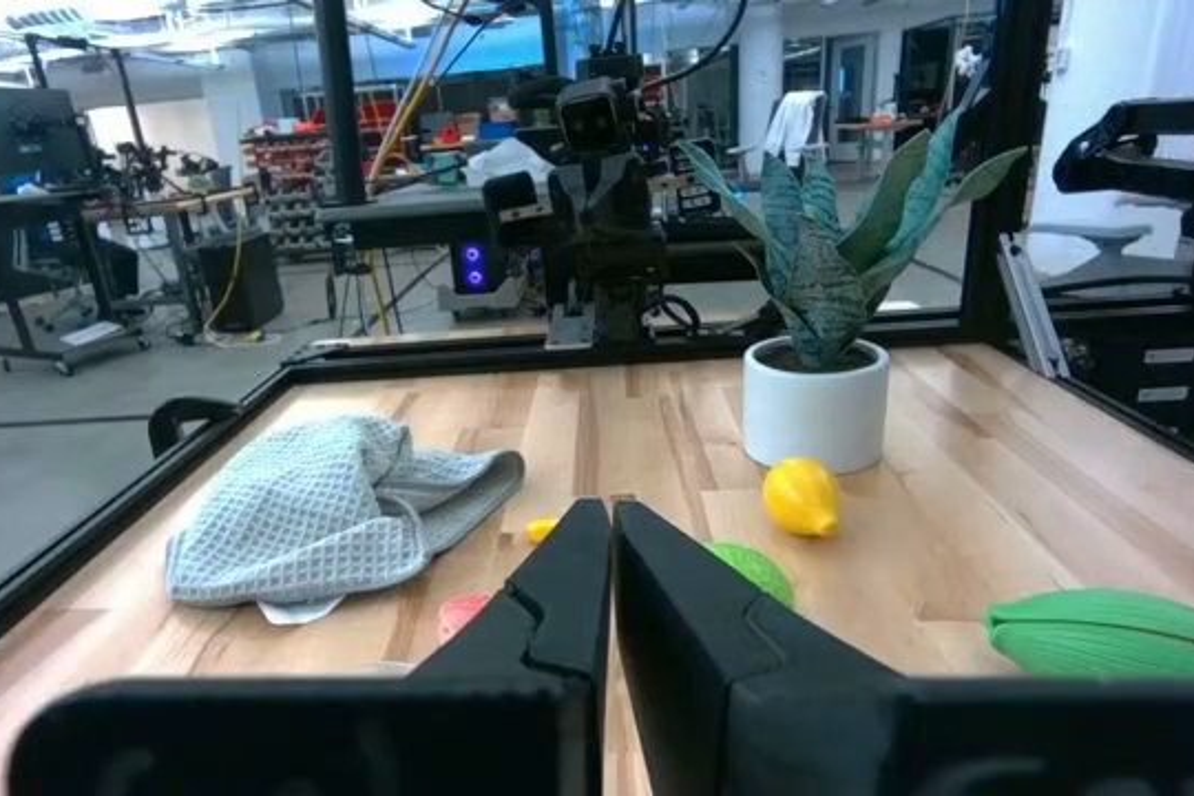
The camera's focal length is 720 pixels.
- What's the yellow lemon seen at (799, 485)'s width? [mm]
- 41 mm
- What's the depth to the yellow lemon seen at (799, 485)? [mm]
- 419 mm
